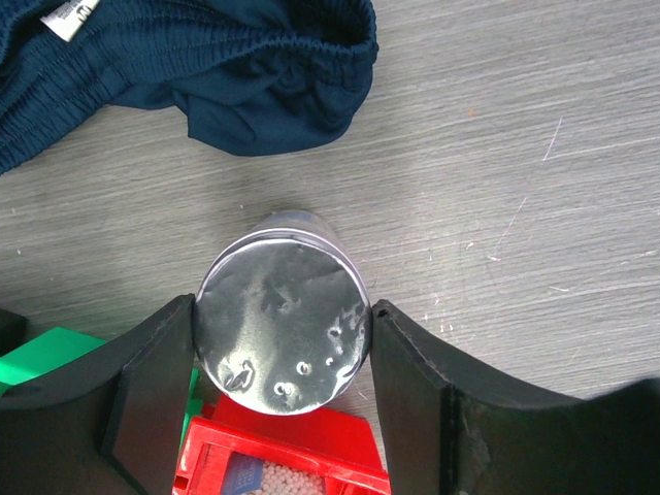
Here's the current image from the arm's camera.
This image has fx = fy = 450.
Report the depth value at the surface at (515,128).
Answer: 29 cm.
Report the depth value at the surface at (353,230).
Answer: 29 cm.
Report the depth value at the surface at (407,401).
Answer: 9 cm.
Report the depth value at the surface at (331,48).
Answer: 20 cm.
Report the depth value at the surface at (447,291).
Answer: 30 cm.
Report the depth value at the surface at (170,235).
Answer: 28 cm.
